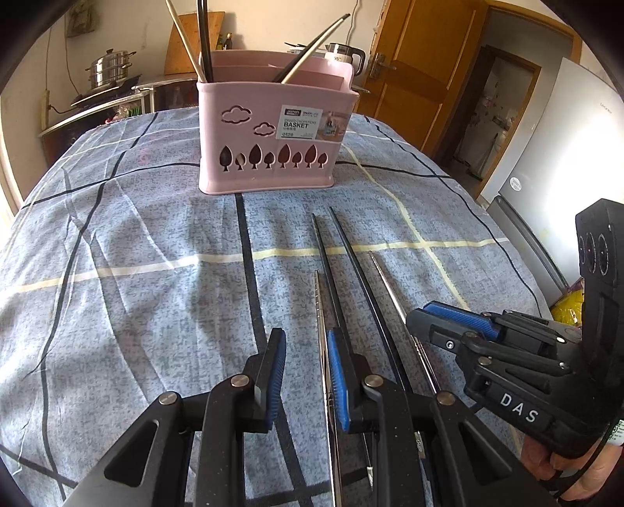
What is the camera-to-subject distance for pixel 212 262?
15.9 centimetres

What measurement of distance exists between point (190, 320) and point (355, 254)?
133 millimetres

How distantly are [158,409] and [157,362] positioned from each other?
0.062 metres

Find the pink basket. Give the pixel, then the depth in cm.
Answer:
(273, 129), 18.3 cm

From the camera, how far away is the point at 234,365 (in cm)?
12.1

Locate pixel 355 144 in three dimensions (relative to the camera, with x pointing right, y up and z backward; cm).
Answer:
(7.8, 21.7, -35.7)

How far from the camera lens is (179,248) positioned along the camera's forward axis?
0.524ft

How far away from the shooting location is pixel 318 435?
106mm

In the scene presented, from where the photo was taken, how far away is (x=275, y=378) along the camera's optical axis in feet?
0.281

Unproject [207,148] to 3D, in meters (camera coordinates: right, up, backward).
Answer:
(-0.090, 0.110, -0.179)

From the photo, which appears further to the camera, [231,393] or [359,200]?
[359,200]

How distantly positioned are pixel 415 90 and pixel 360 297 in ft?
5.408

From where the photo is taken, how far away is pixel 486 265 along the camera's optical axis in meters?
0.228

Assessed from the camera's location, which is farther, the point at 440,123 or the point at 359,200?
the point at 440,123

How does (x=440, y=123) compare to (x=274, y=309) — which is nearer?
(x=274, y=309)

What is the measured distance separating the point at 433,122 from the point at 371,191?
169.1 cm

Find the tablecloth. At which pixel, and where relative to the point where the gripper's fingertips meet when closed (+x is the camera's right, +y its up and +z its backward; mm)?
(137, 273), offset (-122, 35, -8)

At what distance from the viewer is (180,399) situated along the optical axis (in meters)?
0.067

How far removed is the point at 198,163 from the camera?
238mm
